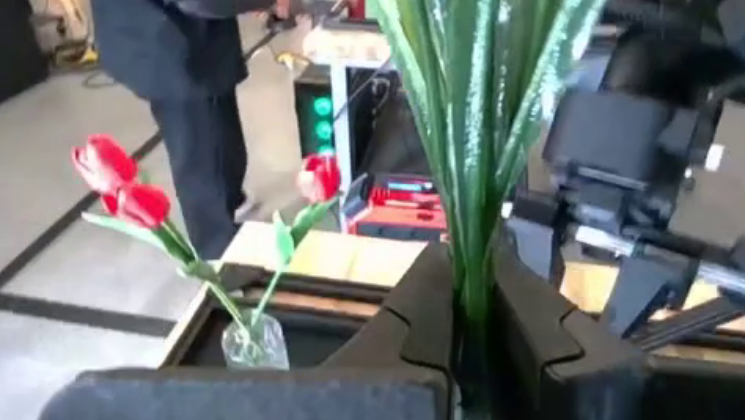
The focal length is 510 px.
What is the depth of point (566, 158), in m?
0.238
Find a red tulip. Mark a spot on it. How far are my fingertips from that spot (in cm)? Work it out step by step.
Where the fingertips would meet: pixel (465, 271), depth ≈ 11.0 cm
Red tulip: pixel (106, 167), depth ≈ 37.5 cm
Ahead = object depth - fingertip depth = 37.5 - 11.0 = 26.5 cm
Right of the fingertips ≈ -24.2 cm
Down from the fingertips ≈ -3.0 cm
Straight-line distance = √(ahead² + right² + down²) = √(26.5² + (-24.2)² + (-3.0)²) = 36.0 cm
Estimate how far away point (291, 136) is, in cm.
280.5
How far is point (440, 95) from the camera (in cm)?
8.4
